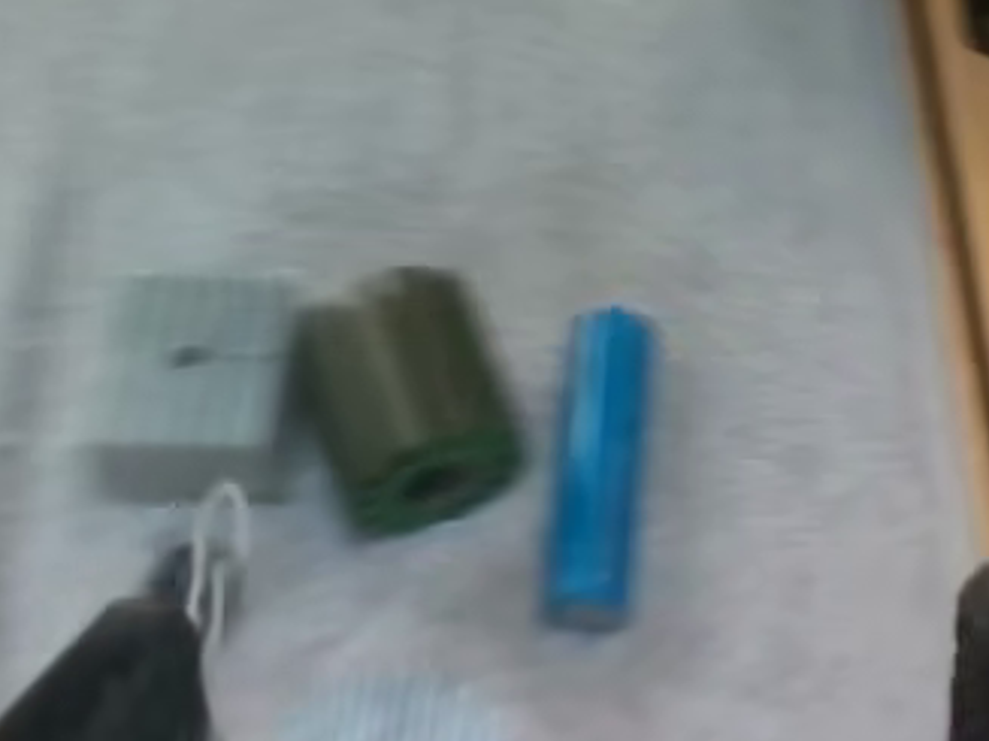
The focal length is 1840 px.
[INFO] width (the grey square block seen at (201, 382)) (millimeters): 39
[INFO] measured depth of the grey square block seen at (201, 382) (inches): 14.3
